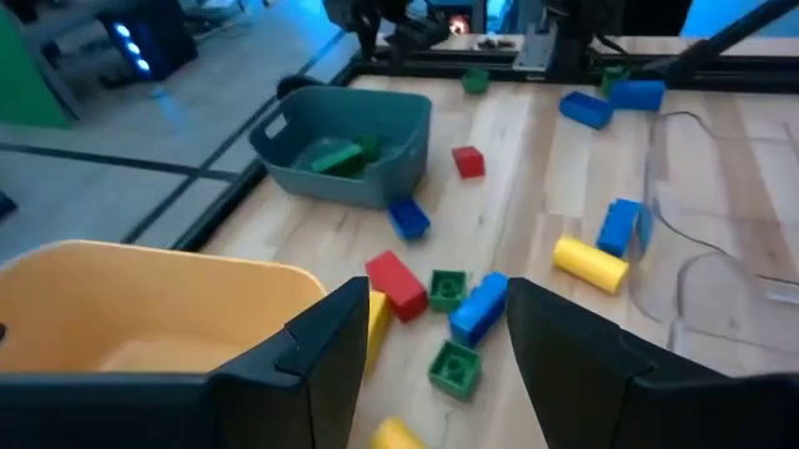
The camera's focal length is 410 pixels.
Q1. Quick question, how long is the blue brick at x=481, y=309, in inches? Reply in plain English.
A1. The length of the blue brick at x=481, y=309 is about 2.7 in.

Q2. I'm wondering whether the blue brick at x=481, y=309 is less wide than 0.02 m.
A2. No

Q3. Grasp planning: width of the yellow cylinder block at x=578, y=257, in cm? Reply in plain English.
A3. To fit around the yellow cylinder block at x=578, y=257, the fingers should spread 3.0 cm.

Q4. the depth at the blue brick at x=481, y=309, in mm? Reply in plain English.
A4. The blue brick at x=481, y=309 sits 332 mm from the camera.

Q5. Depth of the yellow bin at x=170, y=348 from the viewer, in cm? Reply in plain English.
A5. The yellow bin at x=170, y=348 lies at roughly 37.2 cm from the camera.

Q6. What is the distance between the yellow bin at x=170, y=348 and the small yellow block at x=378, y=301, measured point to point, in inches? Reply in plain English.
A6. The segment joining the yellow bin at x=170, y=348 and the small yellow block at x=378, y=301 has a length of 7.9 in.

